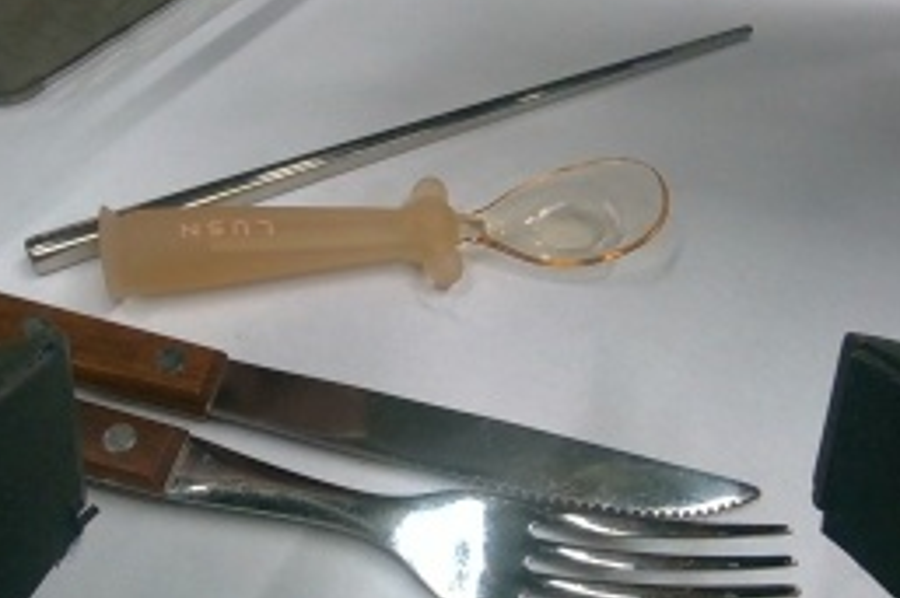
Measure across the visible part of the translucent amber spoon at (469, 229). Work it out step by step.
Actual size ≈ 14.1 cm
Edges: (103, 267), (667, 209)
Size in the image = √((667 - 103)² + (267 - 209)²) = 567 px
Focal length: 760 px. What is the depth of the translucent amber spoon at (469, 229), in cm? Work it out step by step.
Depth = focal length × actual size / size in the image = 760 × 14.1 / 567 = 18.9 cm
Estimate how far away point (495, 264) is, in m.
0.182
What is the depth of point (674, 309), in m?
0.177
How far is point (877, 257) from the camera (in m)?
0.195
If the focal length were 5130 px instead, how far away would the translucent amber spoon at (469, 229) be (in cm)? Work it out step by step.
Depth = focal length × actual size / size in the image = 5130 × 14.1 / 567 = 127.6 cm
